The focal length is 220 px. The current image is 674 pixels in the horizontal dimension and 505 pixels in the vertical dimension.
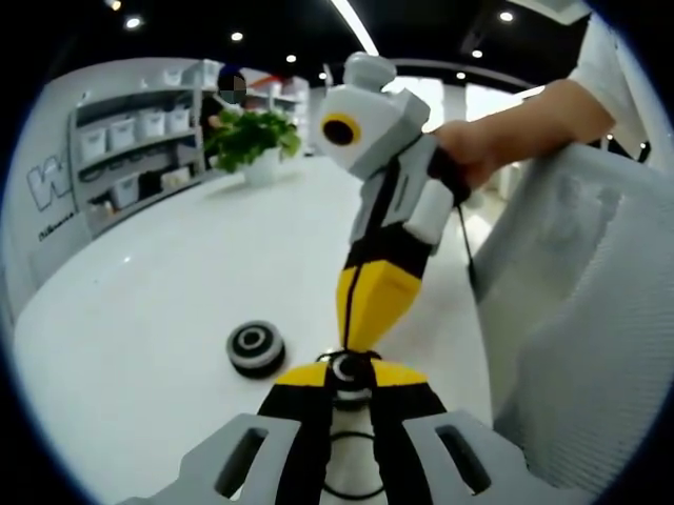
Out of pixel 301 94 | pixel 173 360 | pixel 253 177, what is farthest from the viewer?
pixel 301 94

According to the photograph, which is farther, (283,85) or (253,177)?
(283,85)

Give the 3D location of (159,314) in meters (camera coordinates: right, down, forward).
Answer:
(-0.202, 0.060, 0.178)

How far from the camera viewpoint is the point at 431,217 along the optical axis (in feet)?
0.34

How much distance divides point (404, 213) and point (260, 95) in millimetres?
3563

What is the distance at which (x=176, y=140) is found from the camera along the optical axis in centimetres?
164.3

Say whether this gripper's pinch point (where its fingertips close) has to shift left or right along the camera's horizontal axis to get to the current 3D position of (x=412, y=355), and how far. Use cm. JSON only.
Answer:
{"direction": "right", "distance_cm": 4.6}

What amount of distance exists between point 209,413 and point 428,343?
166 millimetres

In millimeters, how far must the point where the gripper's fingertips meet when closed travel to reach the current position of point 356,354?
9

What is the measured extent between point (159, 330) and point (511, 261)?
371 mm

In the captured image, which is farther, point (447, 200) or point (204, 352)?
point (204, 352)

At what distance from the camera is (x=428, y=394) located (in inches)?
2.88

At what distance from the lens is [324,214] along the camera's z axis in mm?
412

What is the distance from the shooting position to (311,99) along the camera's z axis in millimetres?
4162

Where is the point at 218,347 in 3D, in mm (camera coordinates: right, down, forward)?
(-102, 72, 151)

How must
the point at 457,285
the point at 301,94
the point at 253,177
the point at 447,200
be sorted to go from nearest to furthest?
the point at 447,200
the point at 457,285
the point at 253,177
the point at 301,94

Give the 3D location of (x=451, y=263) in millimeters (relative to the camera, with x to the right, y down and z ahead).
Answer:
(129, 5, 251)

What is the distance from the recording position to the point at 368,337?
106 mm

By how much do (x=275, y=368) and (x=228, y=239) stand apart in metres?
0.27

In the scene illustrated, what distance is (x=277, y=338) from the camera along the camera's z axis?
0.464 ft

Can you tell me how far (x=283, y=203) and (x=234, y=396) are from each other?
1.449 ft

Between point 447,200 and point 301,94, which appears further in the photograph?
point 301,94

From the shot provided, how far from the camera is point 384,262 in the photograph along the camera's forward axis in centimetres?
10.2

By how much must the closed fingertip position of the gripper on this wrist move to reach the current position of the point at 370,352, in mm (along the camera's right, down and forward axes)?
(12, -2, 11)

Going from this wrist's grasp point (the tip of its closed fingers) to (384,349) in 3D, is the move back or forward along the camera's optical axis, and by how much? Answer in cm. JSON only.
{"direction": "forward", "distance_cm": 3.7}

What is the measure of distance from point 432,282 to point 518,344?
112mm

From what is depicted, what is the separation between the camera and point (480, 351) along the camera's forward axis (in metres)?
0.14
